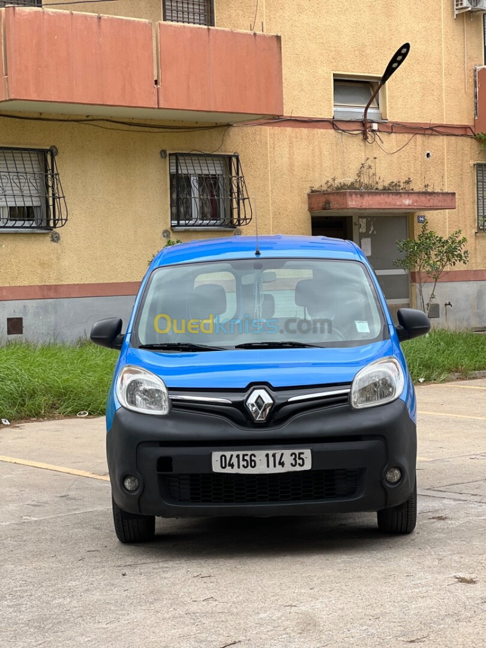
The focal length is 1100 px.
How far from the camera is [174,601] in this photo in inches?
195

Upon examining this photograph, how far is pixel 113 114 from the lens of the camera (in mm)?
17500

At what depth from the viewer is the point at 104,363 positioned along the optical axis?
14.1m

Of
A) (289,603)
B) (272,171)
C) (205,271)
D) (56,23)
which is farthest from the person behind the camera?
(272,171)

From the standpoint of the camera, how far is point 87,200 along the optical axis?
58.1 feet

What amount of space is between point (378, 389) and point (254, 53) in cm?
1292

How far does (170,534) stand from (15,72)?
10616 millimetres

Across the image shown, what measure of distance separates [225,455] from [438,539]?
4.39 ft

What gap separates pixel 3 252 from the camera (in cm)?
1673

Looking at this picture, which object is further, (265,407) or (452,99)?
(452,99)

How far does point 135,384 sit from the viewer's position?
594cm

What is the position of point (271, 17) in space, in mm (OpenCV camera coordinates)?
(505, -5427, 19547)

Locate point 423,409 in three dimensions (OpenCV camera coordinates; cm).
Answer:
(204, 97, 1247)

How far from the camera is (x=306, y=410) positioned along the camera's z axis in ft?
18.7

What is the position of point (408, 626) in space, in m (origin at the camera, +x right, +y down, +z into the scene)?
(0.67, 1.22, 4.45)

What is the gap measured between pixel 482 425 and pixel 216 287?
5263 mm

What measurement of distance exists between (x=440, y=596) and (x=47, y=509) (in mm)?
3280

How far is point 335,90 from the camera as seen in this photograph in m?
20.7

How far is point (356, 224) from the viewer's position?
21.3m

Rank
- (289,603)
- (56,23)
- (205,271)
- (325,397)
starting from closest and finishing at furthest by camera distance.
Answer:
1. (289,603)
2. (325,397)
3. (205,271)
4. (56,23)

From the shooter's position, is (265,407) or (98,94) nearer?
(265,407)

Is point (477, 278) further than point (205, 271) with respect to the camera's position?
Yes

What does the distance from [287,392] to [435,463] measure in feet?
11.4
